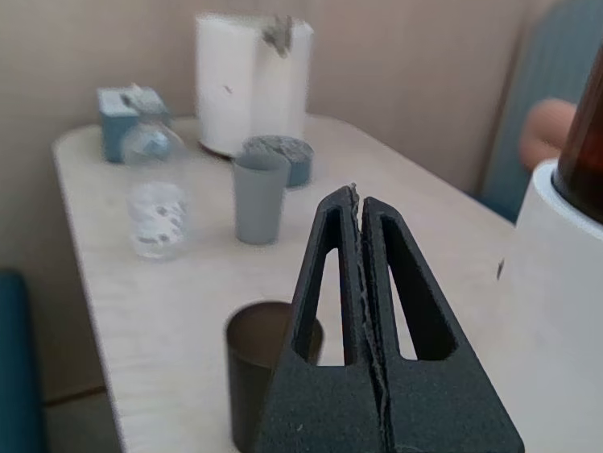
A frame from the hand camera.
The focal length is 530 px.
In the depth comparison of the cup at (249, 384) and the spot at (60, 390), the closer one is the cup at (249, 384).
